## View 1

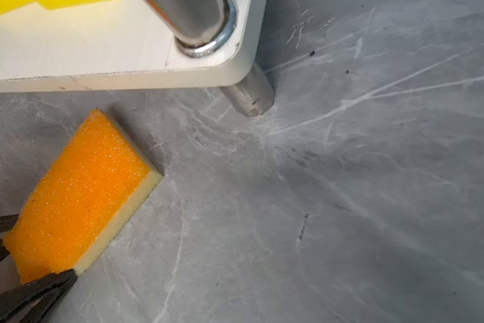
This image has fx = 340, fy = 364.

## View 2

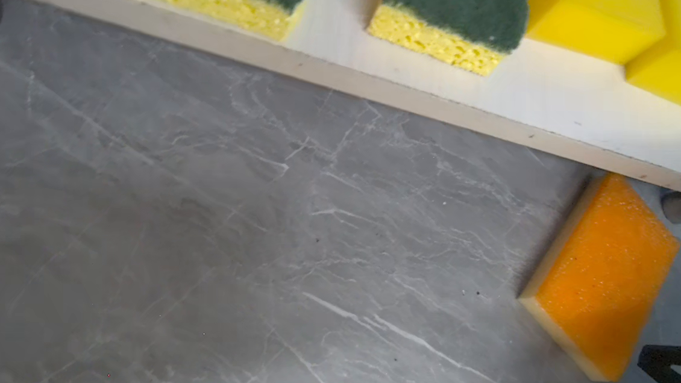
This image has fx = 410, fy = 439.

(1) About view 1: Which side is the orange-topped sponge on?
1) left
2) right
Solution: 1
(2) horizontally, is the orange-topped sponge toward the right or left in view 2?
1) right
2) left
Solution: 1
